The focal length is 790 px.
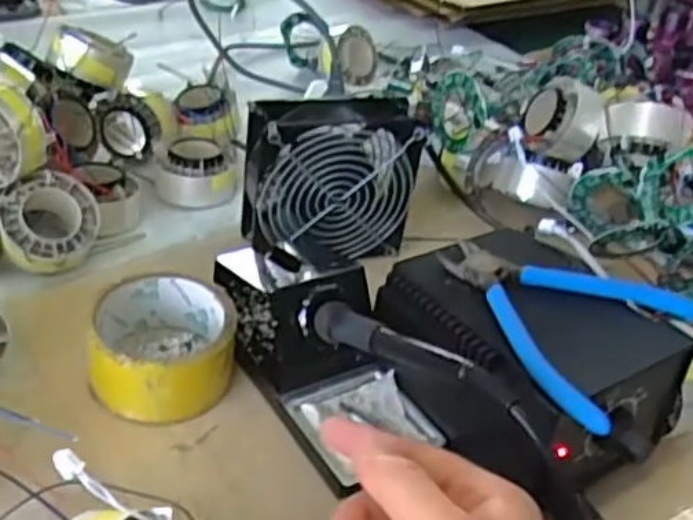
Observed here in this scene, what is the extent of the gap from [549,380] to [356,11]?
761 mm

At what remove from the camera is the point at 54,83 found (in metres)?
0.67

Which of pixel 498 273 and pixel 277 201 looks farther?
pixel 277 201

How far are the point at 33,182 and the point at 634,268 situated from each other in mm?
458

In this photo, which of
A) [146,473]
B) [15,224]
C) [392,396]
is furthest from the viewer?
[15,224]

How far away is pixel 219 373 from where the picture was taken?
0.46m

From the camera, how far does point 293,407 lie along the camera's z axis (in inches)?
17.62

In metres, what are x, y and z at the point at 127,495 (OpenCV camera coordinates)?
(-0.114, 0.122, 0.402)

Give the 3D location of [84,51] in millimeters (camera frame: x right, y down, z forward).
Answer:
(-210, -167, 620)

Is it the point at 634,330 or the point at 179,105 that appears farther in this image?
the point at 179,105

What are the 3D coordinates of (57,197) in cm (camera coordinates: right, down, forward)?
(-20.1, -4.3, 53.7)

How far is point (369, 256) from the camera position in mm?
604

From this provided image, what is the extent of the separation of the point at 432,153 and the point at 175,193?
21.9 centimetres

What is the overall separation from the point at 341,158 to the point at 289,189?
0.04 m

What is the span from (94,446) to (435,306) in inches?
7.99

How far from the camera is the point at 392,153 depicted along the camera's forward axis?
556mm

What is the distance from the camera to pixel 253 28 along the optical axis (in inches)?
38.27

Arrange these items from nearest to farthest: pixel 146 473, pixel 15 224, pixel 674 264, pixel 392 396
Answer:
pixel 146 473
pixel 392 396
pixel 15 224
pixel 674 264

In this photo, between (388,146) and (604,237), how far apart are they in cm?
17.6

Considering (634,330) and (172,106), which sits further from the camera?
(172,106)

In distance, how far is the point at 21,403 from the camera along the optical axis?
44.5cm

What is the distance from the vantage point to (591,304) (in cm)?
46.0

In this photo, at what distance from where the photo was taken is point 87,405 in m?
0.45
